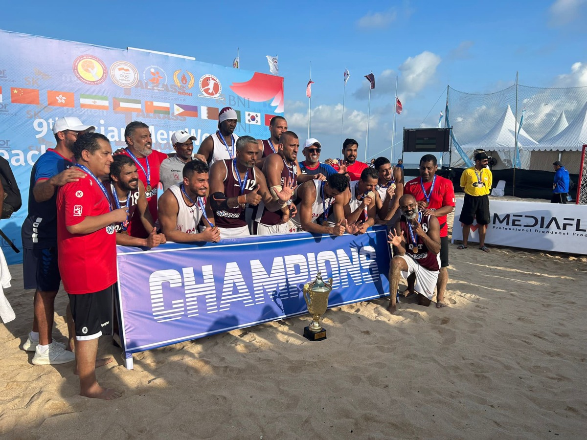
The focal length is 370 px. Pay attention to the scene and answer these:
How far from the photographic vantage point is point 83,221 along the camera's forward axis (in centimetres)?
259

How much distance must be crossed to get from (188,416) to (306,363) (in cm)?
120

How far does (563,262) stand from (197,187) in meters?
7.83

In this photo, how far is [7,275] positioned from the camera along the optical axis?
131 inches

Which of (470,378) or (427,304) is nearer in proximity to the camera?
(470,378)

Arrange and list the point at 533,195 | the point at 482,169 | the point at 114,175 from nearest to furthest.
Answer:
the point at 114,175, the point at 482,169, the point at 533,195

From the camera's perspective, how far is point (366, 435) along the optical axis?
2580 mm

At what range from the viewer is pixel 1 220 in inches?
283

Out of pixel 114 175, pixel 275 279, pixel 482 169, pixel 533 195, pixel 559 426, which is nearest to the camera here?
pixel 559 426

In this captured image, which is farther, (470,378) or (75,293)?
(470,378)

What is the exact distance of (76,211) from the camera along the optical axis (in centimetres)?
257

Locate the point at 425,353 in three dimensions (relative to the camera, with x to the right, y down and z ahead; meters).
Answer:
(1.35, 1.36, 3.77)

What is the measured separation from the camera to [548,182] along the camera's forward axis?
18.9 meters

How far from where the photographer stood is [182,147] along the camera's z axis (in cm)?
457

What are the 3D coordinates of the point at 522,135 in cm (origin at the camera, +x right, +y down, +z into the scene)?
(1607, -596, 2600)

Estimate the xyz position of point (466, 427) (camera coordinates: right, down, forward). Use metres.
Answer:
(1.25, 1.50, 2.68)

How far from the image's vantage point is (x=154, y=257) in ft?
11.9

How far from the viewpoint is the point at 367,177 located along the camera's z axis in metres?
4.65

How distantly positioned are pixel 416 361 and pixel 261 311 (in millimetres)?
1709

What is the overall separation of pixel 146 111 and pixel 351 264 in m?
6.20

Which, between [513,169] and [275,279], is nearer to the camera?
[275,279]

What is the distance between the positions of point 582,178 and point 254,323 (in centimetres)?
1051

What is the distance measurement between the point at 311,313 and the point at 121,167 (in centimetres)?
243
